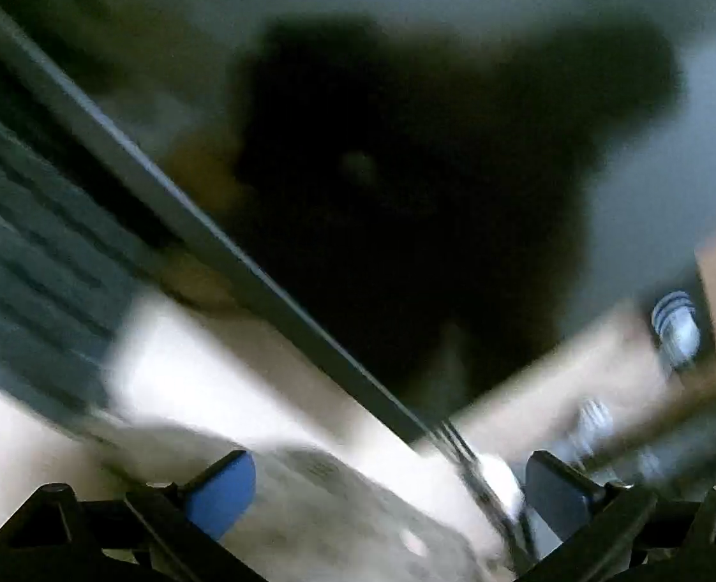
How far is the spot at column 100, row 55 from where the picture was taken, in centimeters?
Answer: 16 centimeters
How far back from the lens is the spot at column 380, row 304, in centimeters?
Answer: 24 centimeters
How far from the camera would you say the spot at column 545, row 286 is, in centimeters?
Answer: 25 centimeters
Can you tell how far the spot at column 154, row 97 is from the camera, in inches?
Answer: 7 inches
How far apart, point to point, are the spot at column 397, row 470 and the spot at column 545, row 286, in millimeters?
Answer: 278 millimeters
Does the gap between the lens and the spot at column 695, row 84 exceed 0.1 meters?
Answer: yes
